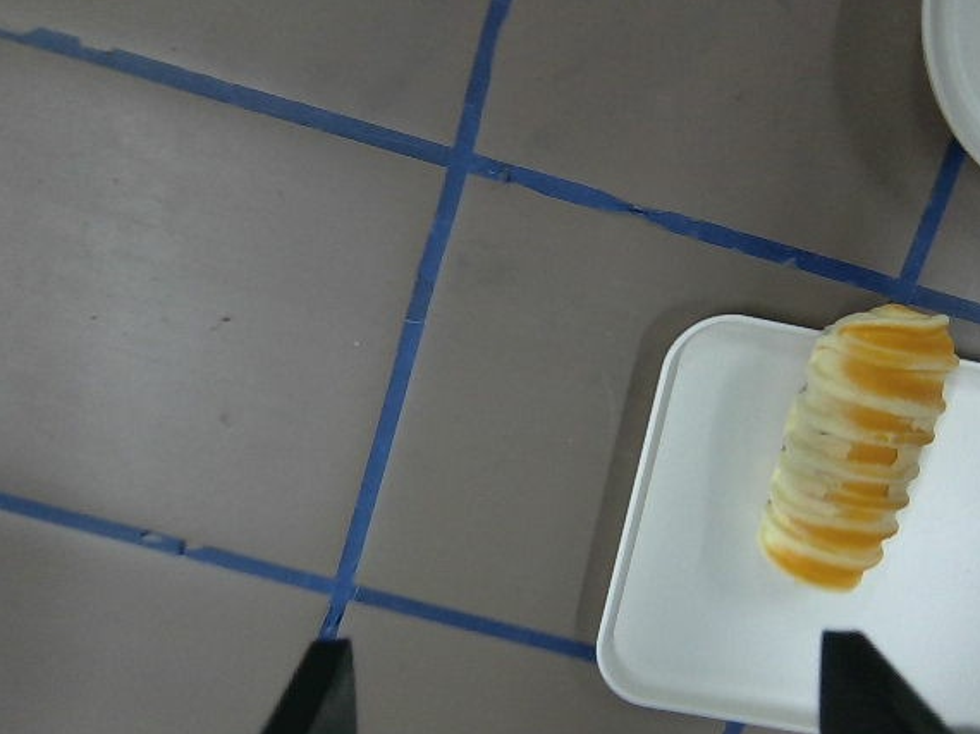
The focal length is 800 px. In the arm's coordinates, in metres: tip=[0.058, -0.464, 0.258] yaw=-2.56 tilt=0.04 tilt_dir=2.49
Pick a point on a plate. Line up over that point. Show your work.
Plate: pixel (709, 633)
Spot straight below the gripper: (539, 400)
Error right in the image ≈ 0.093 m
Error up in the image ≈ -0.137 m
Image right, in the arm's axes = (cos(yaw), sin(yaw)) = (cos(-2.56), sin(-2.56)) = (-0.836, -0.549)
Image up, in the arm's axes = (-sin(yaw), cos(yaw)) = (0.549, -0.836)
Move = error right × image right + error up × image up = 0.093 × (-0.836, -0.549) + (-0.137) × (0.549, -0.836) = (-0.153, 0.063) m
Target = tip + move = (0.058, -0.464) + (-0.153, 0.063) = (-0.095, -0.401) m
Length of the move = √((-0.153)² + 0.063²) = 0.165 m
Lined up before the move (within 0.02 m)? 0.165 ≥ 0.02, so no
